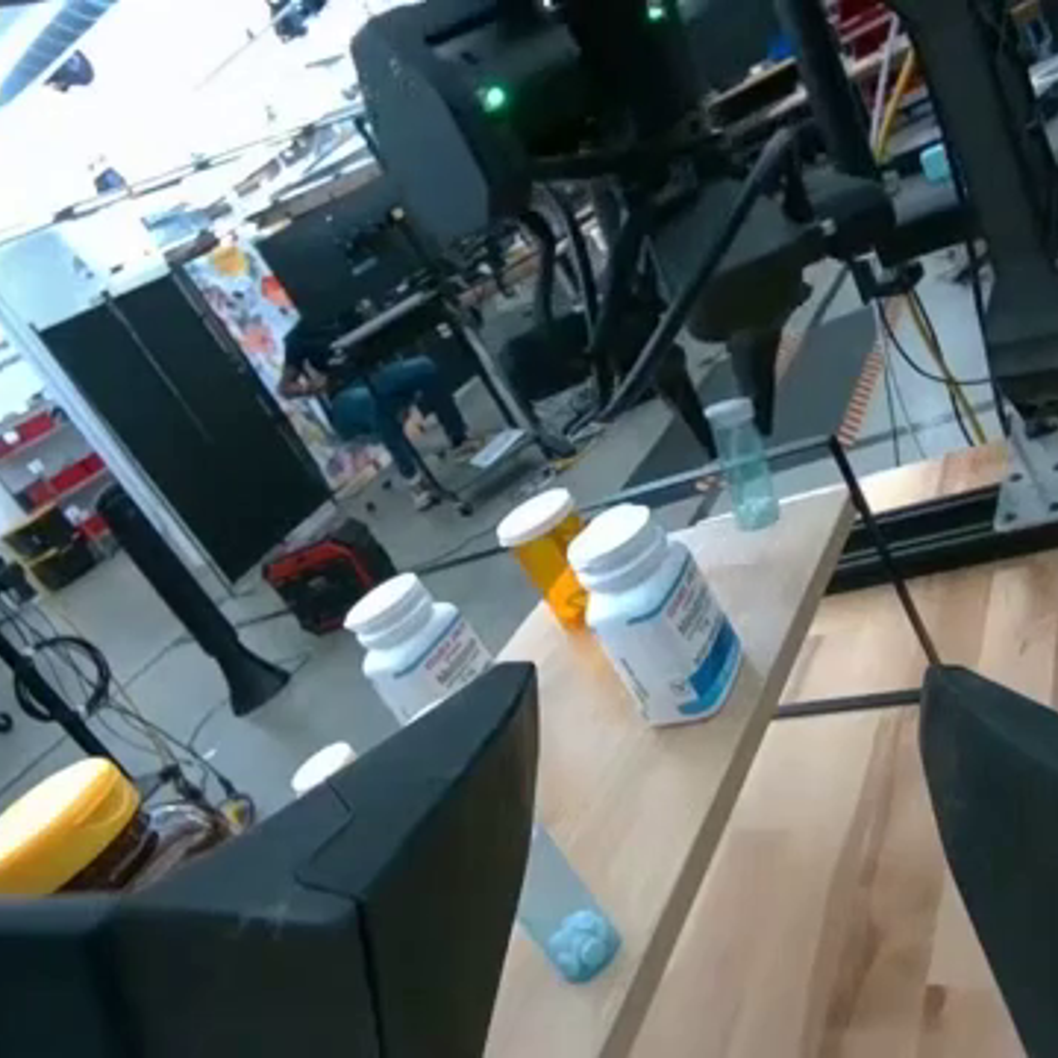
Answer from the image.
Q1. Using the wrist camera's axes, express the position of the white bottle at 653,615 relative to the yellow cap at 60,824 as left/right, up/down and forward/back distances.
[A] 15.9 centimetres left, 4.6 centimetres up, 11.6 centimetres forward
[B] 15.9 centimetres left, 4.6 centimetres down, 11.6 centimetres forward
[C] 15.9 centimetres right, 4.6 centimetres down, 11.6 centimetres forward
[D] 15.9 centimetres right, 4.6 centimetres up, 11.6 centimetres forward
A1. D

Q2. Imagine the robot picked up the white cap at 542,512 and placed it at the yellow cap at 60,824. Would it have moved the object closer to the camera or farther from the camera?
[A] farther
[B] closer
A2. B

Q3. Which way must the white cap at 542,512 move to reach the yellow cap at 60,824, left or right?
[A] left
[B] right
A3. A

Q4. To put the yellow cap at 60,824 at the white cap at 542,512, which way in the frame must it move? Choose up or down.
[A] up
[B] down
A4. A

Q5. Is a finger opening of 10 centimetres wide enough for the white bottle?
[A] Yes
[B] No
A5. A

